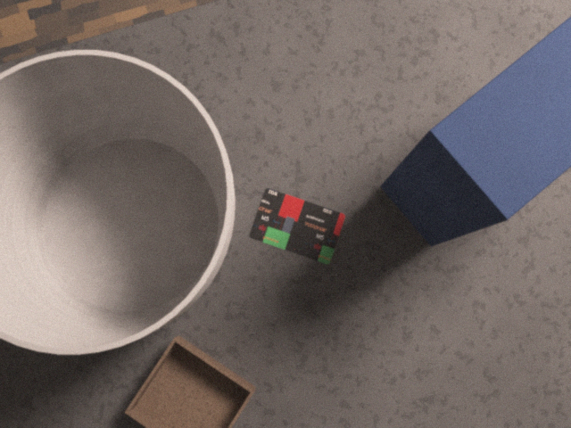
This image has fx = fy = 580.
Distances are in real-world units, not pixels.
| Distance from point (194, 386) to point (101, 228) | 7.1 inches |
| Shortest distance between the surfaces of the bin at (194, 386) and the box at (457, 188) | 8.8 inches |
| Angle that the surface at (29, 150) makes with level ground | 79 deg |
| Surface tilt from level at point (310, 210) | 0 deg |
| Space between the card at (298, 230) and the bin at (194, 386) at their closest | 4.7 inches |
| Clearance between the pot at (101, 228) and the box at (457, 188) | 5.5 inches |
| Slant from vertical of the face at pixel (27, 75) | 1 deg |
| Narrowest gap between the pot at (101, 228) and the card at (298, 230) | 1.1 inches |
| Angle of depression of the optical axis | 82 deg |
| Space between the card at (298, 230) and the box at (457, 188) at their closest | 1.8 inches |
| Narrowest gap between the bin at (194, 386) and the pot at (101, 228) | 0.9 inches |
